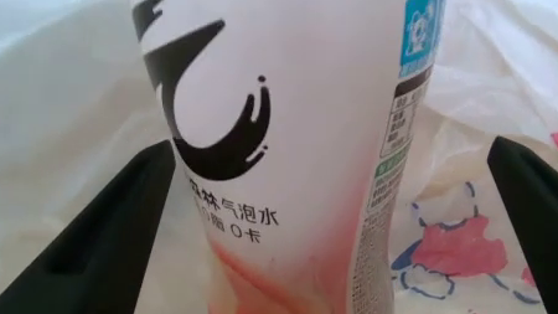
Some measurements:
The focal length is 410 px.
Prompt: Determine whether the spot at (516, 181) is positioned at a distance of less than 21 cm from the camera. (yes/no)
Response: Yes

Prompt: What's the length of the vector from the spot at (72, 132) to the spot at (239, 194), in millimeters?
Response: 57

